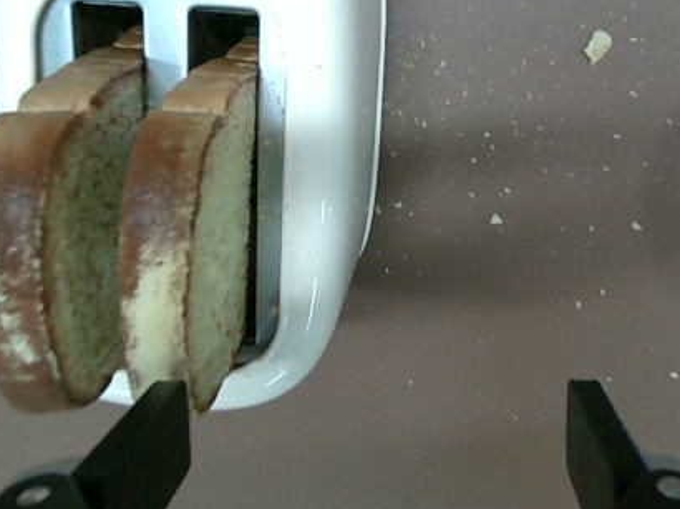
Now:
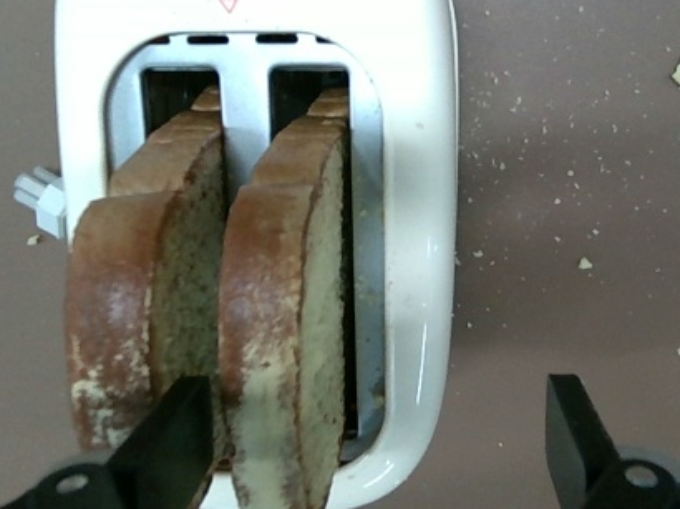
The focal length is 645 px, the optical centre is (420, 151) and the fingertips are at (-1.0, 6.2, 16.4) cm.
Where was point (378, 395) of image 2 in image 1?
[274, 306]
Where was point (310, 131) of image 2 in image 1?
[223, 70]
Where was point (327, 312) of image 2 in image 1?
[228, 234]
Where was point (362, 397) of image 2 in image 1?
[260, 312]
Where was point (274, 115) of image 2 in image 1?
[192, 52]
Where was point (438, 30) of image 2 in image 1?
out of view
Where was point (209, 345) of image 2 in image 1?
[112, 257]
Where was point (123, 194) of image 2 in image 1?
[29, 110]
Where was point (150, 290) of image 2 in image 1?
[44, 193]
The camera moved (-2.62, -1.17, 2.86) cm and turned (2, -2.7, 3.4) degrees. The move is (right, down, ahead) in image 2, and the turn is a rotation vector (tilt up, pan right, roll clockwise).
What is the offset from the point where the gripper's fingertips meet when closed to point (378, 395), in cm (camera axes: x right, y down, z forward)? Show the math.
In image 1: (274, 306)
Lens distortion: small
With the camera's turn undone = (274, 306) rotated by (-2, 2.7, -3.4) degrees = (315, 336)
Parallax in x = 315 - 378 = -63 px
Pixels from centre = 315 - 420 = -105 px
Depth = (focal length * move right - pixels from centre * move ahead) / parallax = (645 * (-2.62) - (-105) * 2.86) / (-63) = (-1689.9 - (-300.3)) / (-63) = -1389.6 / (-63) = 22.1 cm
Right of the camera = (x - centre x) * depth / focal length = (378 - 420) * 22.1 / 645 = -1.4 cm
Down from the camera = (y - centre y) * depth / focal length = (395 - 151) * 22.1 / 645 = 8.4 cm
Offset = (right, down, depth) - fingertips = (-1.4, 8.4, 22.1) - (-1.0, 6.2, 16.4) = (-0.4, 2.2, 5.7) cm
Is that point where the fingertips would close? no
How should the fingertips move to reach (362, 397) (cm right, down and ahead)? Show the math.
In image 1: (260, 312)
Lens distortion: small
With the camera's turn undone = (260, 312) rotated by (-2, 2.7, -3.4) degrees = (301, 343)
Parallax in x = 301 - 362 = -61 px
Pixels from centre = 301 - 420 = -119 px
Depth = (focal length * move right - pixels from centre * move ahead) / parallax = (645 * (-2.62) - (-119) * 2.86) / (-61) = (-1689.9 - (-340.34)) / (-61) = -1349.56 / (-61) = 22.1 cm
Right of the camera = (x - centre x) * depth / focal length = (362 - 420) * 22.1 / 645 = -2.0 cm
Down from the camera = (y - centre y) * depth / focal length = (397 - 151) * 22.1 / 645 = 8.4 cm
Offset = (right, down, depth) - fingertips = (-2.0, 8.4, 22.1) - (-1.0, 6.2, 16.4) = (-1.0, 2.2, 5.7) cm
Is that point where the fingertips would close? no
